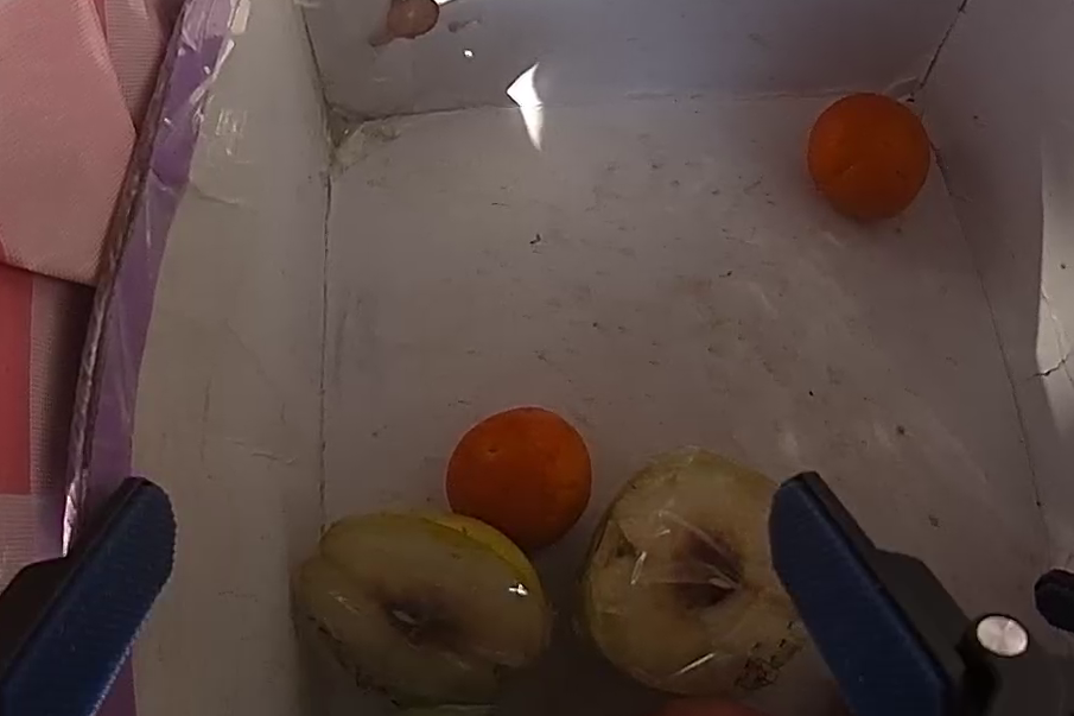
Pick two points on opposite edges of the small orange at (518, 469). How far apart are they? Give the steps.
Actual size ≈ 3.9 cm
Opposite edges: (461, 437), (586, 507)
Size in the image = √((586 − 461)² + (507 − 437)²) = 143 px
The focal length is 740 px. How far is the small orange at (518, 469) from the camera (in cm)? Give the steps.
Depth = focal length × actual size ÷ size in the image = 740 × 3.9 ÷ 143 = 20.2 cm
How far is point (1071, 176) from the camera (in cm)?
17.6
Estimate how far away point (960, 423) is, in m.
0.20
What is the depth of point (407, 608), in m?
0.17
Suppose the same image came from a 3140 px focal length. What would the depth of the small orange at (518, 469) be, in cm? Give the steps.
Depth = focal length × actual size ÷ size in the image = 3140 × 3.9 ÷ 143 = 85.6 cm
